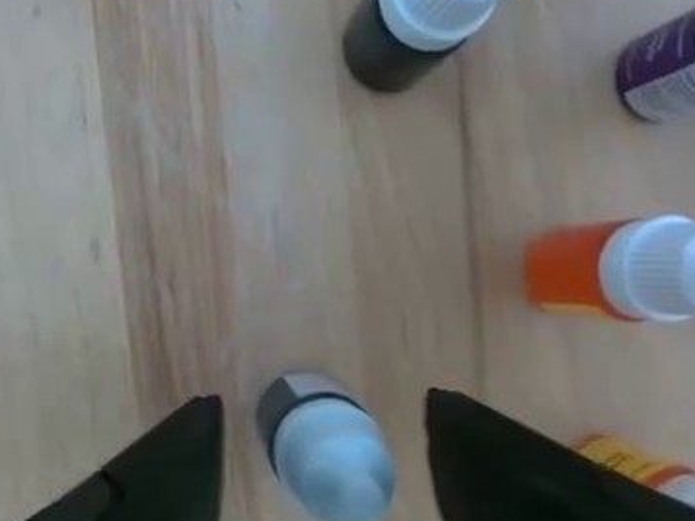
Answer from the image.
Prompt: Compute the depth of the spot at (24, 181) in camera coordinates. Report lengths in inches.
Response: From the viewpoint of this photo, the spot at (24, 181) is 4 in away.

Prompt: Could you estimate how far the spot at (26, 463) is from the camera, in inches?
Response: The distance from the camera to the spot at (26, 463) is 4 in.

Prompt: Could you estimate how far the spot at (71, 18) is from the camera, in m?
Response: Relative to the camera, the spot at (71, 18) sits at a depth of 0.11 m.

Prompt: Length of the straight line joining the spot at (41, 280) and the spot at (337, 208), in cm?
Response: The 3D distance between the spot at (41, 280) and the spot at (337, 208) comes to 6 cm.

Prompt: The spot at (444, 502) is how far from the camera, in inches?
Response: The camera is separated from the spot at (444, 502) by 4 in.

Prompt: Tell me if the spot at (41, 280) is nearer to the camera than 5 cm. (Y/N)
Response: N

